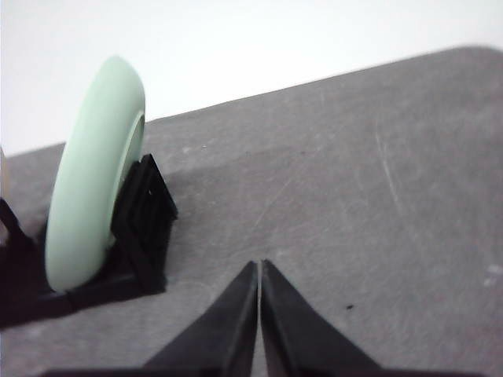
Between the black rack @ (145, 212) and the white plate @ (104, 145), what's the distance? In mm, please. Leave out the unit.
97
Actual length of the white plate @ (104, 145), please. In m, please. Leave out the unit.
0.18
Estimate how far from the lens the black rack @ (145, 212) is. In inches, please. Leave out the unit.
12
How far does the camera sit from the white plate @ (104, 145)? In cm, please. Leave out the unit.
23
